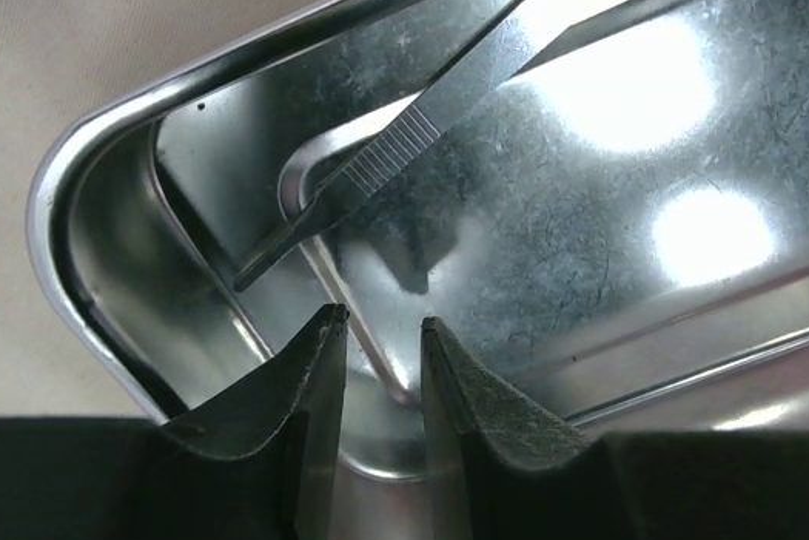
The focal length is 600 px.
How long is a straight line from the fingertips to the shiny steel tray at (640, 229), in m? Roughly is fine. 0.07 m.
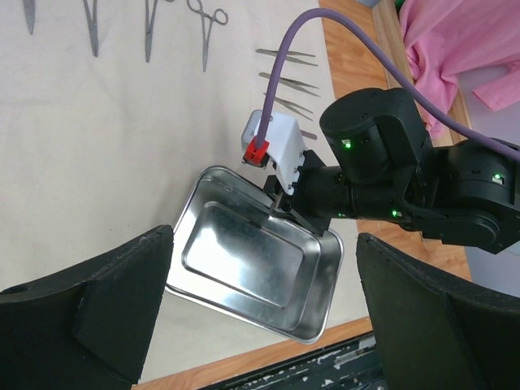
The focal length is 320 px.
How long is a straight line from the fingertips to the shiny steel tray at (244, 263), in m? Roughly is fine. 0.29 m.
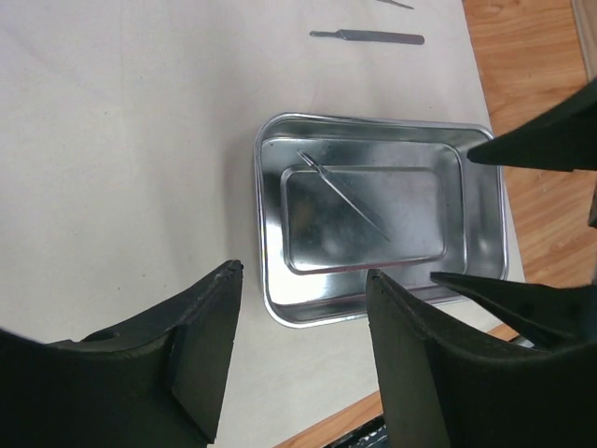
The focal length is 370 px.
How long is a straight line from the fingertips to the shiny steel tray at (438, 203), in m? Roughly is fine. 0.26 m.
